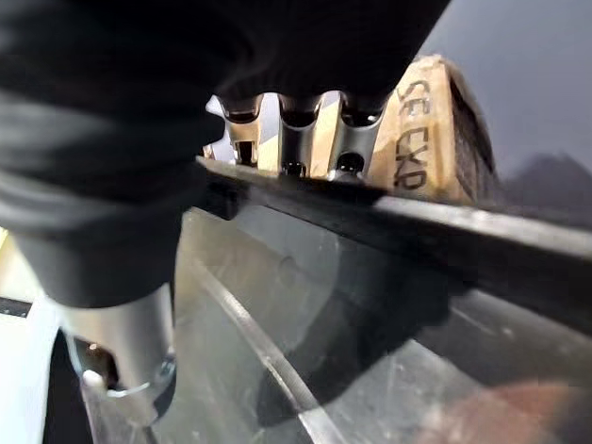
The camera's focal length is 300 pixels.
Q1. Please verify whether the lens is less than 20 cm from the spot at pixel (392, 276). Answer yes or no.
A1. Yes

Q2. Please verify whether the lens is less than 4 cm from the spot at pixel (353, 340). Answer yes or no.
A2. No

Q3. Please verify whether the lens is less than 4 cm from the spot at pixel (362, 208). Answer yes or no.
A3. No

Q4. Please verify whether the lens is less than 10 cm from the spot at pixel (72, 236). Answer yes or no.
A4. Yes

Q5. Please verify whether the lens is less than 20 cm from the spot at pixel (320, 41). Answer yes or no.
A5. Yes

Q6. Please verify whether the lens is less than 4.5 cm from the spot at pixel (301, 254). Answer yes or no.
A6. No

